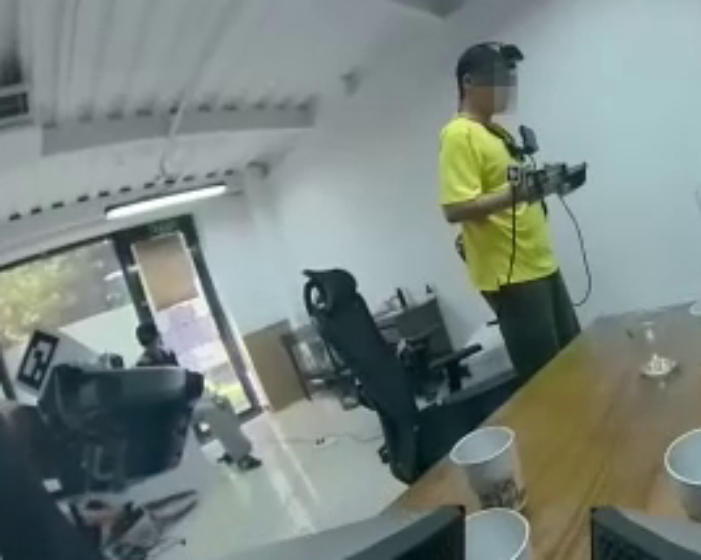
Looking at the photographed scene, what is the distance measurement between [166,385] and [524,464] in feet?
1.377

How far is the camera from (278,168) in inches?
198.94

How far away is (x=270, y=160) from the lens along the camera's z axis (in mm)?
5178

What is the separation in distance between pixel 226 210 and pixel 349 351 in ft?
14.832

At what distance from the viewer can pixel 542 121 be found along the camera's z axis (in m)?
2.153

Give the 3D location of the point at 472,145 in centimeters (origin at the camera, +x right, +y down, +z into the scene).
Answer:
(39.6, -48.1, 131.7)

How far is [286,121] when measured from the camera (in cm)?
408.4

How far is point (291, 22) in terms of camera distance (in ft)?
8.950

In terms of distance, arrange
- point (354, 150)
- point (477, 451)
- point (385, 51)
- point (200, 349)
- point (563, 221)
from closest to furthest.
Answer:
point (477, 451)
point (563, 221)
point (385, 51)
point (354, 150)
point (200, 349)

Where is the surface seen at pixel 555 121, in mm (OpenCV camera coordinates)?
(1153, -1001, 2081)

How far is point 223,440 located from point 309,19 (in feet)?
10.735

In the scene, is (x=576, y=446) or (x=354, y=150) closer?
(x=576, y=446)

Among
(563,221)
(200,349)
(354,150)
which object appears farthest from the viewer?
(200,349)

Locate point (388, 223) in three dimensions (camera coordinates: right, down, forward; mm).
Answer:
(320, -500, 3574)

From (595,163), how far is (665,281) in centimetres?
81.9

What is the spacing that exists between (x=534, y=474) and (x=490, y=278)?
1.024 m

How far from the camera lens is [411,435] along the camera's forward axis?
4.125ft

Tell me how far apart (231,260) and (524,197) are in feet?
15.118

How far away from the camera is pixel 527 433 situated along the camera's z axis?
20.64 inches

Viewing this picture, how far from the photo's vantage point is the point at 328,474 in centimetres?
252.1

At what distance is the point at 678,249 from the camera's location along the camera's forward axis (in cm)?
160.2

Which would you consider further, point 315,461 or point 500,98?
point 315,461

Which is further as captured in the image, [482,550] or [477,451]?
[477,451]
